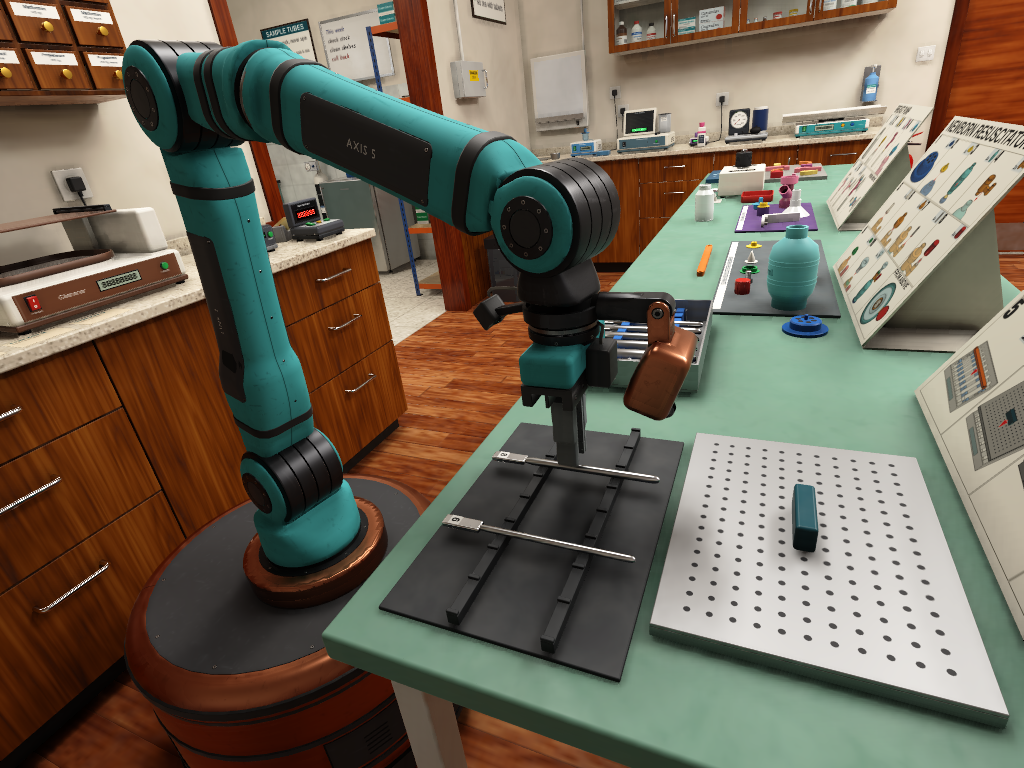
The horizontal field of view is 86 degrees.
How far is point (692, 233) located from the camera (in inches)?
60.64

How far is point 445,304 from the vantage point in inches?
151.84

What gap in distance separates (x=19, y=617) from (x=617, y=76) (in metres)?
4.46

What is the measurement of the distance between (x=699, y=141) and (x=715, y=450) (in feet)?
12.01

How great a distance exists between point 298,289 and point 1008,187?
1674 mm

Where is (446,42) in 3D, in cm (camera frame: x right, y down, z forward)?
(-39.8, -207.3, 332.4)

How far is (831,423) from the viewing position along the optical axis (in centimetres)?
61.0

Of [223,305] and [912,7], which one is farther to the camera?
[912,7]

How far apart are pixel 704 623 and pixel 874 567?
0.468 ft

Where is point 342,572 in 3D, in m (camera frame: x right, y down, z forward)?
(-0.295, 0.328, 0.953)

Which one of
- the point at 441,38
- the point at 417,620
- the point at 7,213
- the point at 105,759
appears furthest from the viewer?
the point at 441,38

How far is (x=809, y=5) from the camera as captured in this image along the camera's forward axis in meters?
3.28

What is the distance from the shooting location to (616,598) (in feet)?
1.38

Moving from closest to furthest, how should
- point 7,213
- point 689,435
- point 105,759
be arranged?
point 689,435
point 105,759
point 7,213

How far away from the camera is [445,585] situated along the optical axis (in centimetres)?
45.1

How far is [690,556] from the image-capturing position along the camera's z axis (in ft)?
1.44

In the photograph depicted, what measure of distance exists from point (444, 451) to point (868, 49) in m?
3.72

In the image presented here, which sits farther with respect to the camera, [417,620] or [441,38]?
[441,38]

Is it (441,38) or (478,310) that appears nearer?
(478,310)

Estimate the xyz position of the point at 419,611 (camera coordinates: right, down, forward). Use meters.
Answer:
(-0.072, 0.178, 0.429)

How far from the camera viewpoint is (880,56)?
347.4 centimetres

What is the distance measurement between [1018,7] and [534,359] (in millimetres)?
4525

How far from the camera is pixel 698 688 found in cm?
35.3
